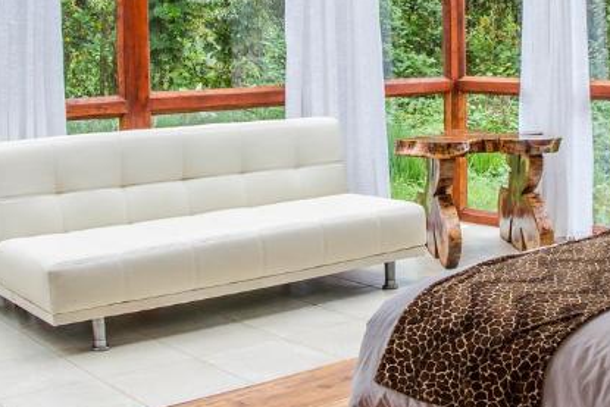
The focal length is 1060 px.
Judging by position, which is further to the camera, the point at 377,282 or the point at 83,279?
the point at 377,282

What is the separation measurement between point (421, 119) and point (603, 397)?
16.3 feet

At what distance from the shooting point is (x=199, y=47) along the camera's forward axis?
607 cm

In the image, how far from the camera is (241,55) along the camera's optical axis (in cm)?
623

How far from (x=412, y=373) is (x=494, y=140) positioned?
11.0 ft

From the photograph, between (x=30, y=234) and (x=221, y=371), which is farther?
(x=30, y=234)

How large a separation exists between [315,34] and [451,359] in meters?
3.88

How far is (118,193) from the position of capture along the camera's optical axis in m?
5.28

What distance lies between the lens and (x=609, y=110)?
6.18 m

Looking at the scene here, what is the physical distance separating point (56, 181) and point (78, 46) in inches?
37.0

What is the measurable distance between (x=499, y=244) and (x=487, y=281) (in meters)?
3.58

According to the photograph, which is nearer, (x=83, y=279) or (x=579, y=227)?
(x=83, y=279)

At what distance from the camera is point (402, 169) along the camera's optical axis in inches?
269

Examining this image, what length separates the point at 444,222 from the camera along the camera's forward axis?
5.64 m

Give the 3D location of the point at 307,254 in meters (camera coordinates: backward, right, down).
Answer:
(-5.05, 0.02, 0.24)

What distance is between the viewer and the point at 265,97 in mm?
6310

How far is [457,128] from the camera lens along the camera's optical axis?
729cm

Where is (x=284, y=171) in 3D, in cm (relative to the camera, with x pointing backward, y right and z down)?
(-577, -10, -18)

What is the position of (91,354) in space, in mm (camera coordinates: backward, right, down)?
(-4538, -858, 611)

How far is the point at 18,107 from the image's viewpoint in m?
5.39

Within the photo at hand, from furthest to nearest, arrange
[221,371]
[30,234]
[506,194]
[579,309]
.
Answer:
[506,194] > [30,234] > [221,371] > [579,309]

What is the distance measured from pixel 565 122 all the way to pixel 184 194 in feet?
7.48

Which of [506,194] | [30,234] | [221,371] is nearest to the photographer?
[221,371]
